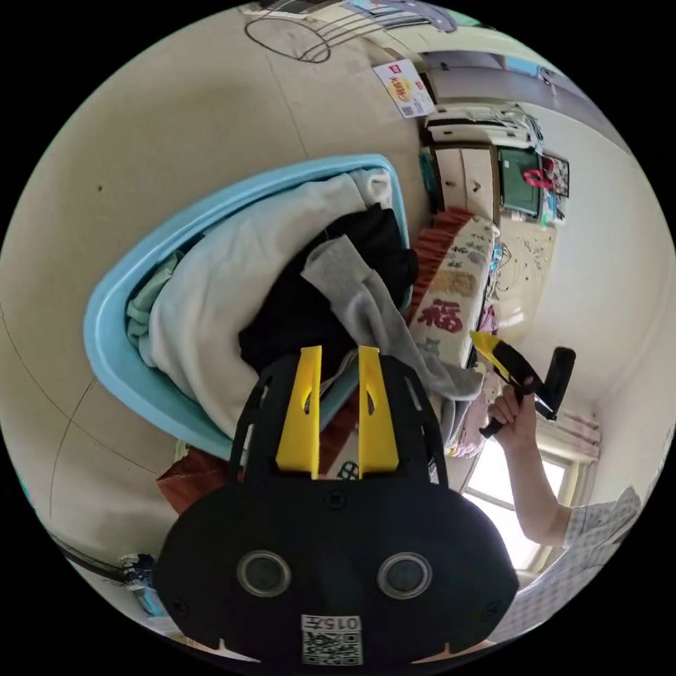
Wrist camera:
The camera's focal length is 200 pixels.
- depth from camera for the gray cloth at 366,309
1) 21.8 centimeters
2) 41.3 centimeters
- 1
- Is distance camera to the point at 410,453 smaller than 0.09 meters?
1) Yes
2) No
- 1
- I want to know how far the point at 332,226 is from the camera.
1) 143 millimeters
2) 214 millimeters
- 2
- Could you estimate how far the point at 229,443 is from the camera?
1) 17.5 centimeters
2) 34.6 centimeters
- 1
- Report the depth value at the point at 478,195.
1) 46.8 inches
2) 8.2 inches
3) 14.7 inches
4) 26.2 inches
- 4
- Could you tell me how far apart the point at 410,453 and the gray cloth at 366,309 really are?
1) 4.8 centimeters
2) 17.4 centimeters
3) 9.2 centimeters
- 2
